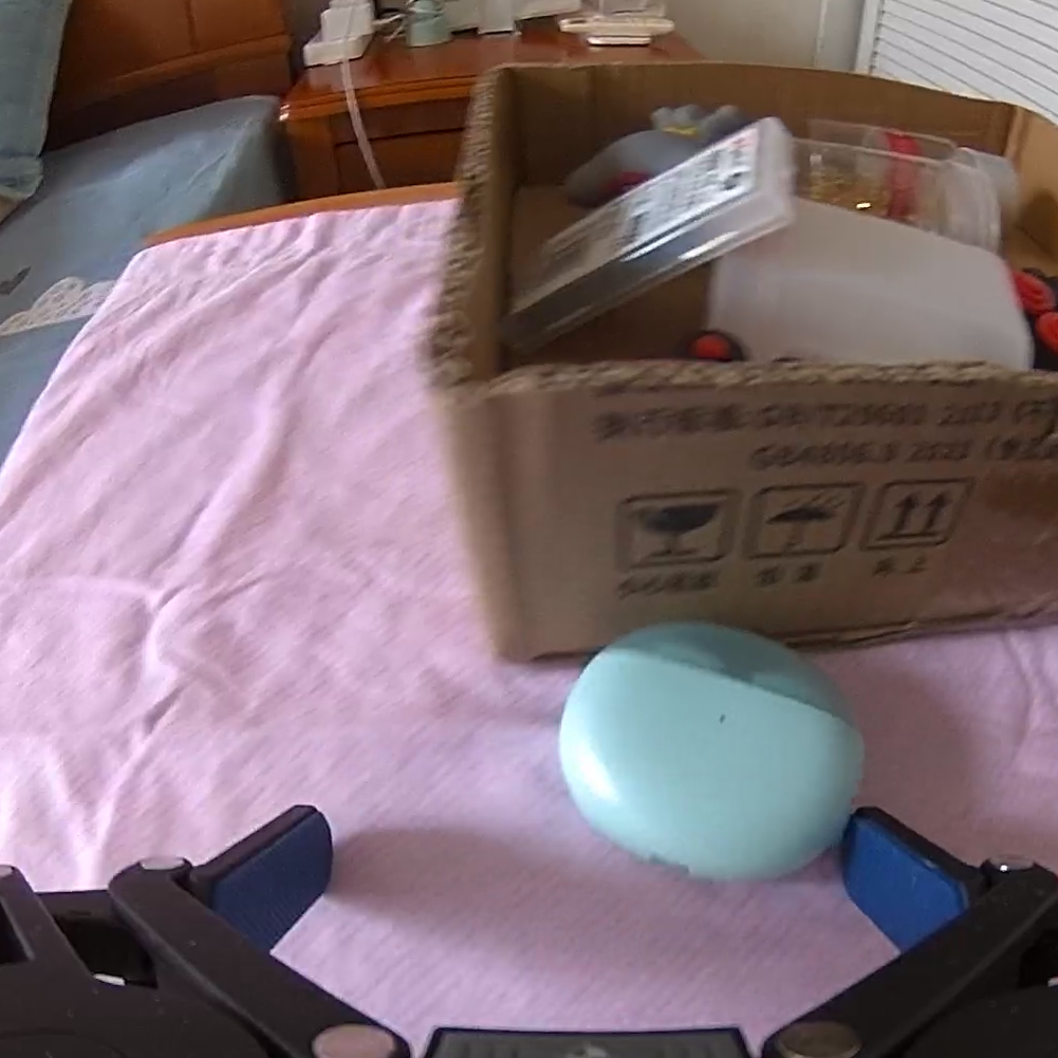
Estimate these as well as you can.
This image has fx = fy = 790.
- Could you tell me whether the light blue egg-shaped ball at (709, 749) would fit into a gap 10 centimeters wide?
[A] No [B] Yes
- B
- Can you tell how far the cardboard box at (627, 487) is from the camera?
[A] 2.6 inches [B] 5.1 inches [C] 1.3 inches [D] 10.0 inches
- B
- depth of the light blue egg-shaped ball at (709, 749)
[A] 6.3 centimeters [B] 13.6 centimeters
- B
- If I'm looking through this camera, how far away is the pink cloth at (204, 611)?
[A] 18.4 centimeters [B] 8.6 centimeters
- A
